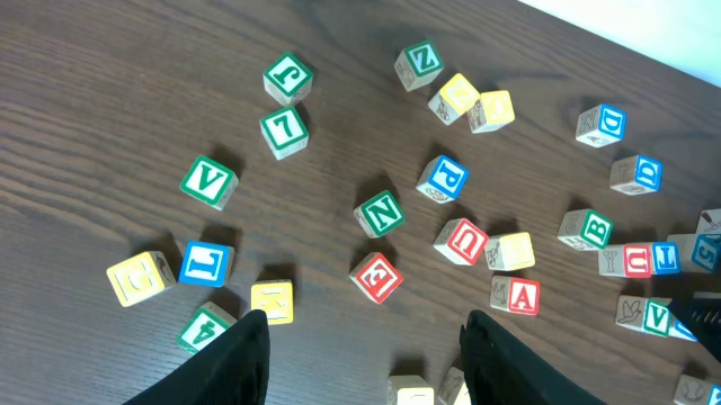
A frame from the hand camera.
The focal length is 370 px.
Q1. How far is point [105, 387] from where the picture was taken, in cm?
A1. That's 27.0 centimetres.

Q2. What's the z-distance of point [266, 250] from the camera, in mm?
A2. The depth is 307 millimetres.

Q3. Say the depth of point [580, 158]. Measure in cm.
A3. The depth is 38.3 centimetres.

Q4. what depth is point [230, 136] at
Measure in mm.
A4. That's 313 millimetres.

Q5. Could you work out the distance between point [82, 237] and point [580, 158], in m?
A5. Estimated: 0.464 metres.

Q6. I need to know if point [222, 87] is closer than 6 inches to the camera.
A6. No

